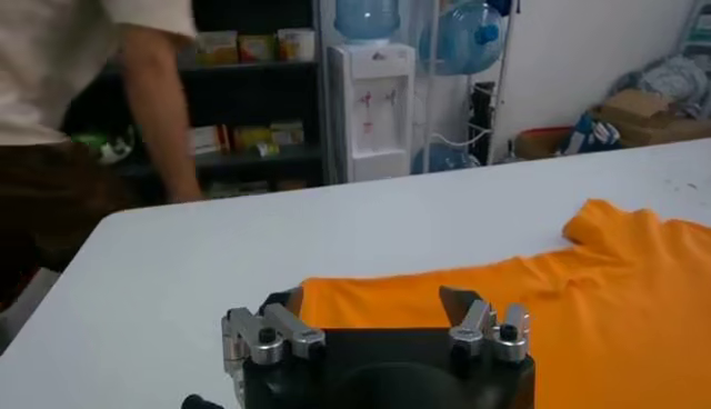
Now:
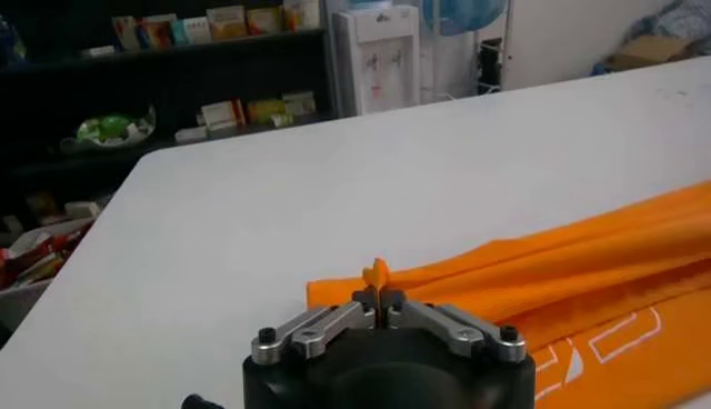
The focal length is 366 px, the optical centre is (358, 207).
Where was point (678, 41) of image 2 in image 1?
[661, 98]
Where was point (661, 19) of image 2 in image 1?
[645, 75]
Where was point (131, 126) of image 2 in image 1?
[106, 146]
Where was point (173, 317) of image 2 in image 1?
out of view
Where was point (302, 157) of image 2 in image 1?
[286, 236]
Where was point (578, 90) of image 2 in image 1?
[583, 169]
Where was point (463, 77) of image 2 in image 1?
[455, 117]
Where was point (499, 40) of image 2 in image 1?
[492, 84]
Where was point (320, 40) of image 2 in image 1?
[313, 72]
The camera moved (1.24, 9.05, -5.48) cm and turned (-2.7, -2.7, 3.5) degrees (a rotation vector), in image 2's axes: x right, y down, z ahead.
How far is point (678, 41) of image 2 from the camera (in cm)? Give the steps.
Match in image 1: (661, 98)
Lens distortion: small
Corrected for the turn = (661, 98) rotated by (2.7, 2.7, -3.5) degrees = (689, 54)
Disparity in y = 54 - 41 = 13 px
Pixels from centre = 54 - 207 = -153 px
Depth = (focal length * move down - pixels from centre * move ahead) / disparity = (366 * 9.05 - (-153) * (-5.48)) / 13 = (3312.3 - 838.44) / 13 = 2473.86 / 13 = 190.3 cm
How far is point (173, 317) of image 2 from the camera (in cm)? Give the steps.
Match in image 1: out of view, so can't triangulate
Depth by eye: about 28.4 cm
